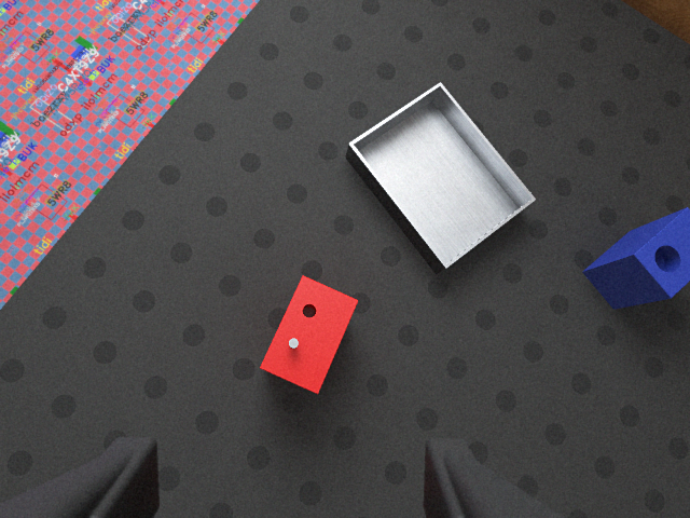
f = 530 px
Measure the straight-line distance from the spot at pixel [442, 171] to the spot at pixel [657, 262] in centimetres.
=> 20.4
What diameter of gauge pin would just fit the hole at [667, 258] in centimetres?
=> 2.3
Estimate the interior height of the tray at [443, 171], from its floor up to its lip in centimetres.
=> 3.0
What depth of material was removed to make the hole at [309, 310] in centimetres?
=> 1.9
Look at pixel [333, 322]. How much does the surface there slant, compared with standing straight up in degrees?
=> 90
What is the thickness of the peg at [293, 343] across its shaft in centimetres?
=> 0.7
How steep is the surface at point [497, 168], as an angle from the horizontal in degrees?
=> 90
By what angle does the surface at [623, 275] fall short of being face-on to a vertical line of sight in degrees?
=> 90
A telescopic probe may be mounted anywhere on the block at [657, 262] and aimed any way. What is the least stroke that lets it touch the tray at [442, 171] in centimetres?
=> 8.3
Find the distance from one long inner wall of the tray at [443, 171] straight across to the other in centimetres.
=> 10.4
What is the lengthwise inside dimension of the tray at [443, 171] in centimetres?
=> 13.6
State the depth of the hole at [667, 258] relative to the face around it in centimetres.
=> 1.9
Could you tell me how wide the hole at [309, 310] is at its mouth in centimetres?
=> 1.0
